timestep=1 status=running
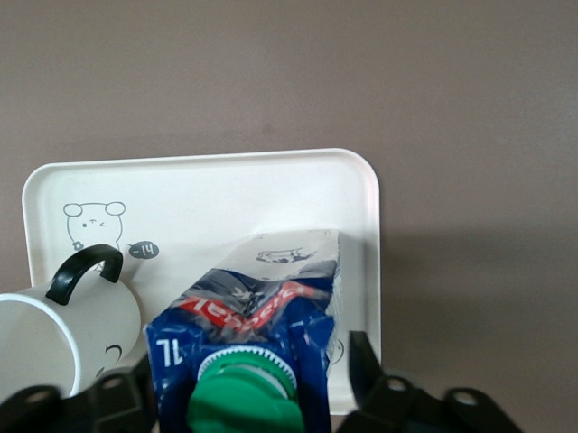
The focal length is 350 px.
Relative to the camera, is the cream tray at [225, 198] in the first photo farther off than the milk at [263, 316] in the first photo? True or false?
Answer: True.
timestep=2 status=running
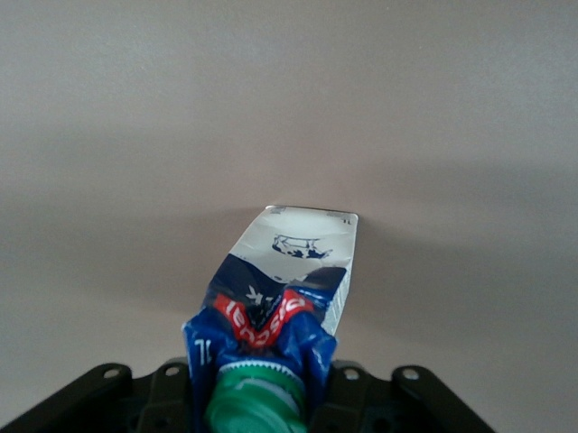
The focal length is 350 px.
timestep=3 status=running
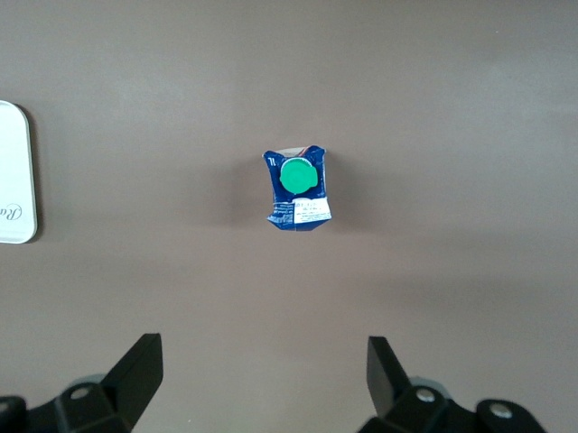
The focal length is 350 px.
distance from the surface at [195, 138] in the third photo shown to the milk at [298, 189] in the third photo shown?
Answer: Close to 10.3 in.
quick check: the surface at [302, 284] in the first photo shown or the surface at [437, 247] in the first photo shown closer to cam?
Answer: The surface at [302, 284] in the first photo shown.
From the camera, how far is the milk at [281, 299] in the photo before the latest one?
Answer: Maybe 5.5 in.
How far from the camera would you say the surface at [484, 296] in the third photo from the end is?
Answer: Roughly 11.0 in.
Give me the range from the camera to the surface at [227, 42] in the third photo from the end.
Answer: Maybe 11.2 in.
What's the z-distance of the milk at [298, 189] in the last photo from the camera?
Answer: Its depth is about 12.8 in.
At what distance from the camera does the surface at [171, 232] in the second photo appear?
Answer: Looks like 11.9 in.
